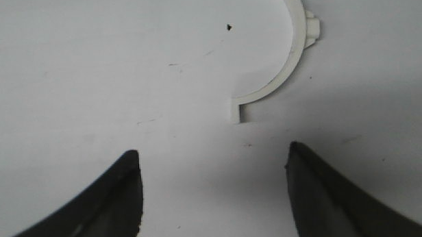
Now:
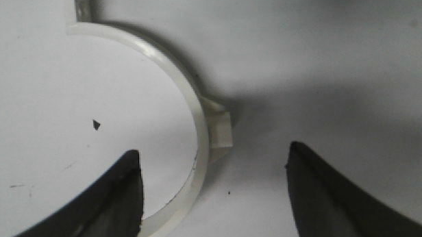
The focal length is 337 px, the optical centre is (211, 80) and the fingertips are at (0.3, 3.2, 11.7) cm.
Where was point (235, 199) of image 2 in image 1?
[314, 82]
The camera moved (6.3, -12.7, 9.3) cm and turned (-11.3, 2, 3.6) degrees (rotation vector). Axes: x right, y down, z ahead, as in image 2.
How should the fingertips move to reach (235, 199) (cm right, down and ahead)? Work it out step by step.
Same point in image 1: (314, 82)
Lens distortion: small
With the camera's turn undone = (314, 82) rotated by (11.3, -2, -3.6) degrees = (301, 9)
Parallax in y = 9 − 199 = -190 px
Pixels from centre = 9 − 80 = -71 px
Depth = (focal length × move down − pixels from centre × move ahead) ÷ parallax = (337 × (-12.7) − (-71) × 9.3) ÷ (-190) = (-4279.9 − (-660.3)) ÷ (-190) = -3619.6 ÷ (-190) = 19.1 cm
Right of the camera = (x − centre x) × depth ÷ focal length = (235 − 211) × 19.1 ÷ 337 = 1.4 cm
Down from the camera = (y − centre y) × depth ÷ focal length = (199 − 80) × 19.1 ÷ 337 = 6.7 cm
From the fingertips = (right, down, depth) − fingertips = (1.4, 6.7, 19.1) − (0.3, 3.2, 11.7) = (1.1, 3.5, 7.4) cm
Between the fingers? no
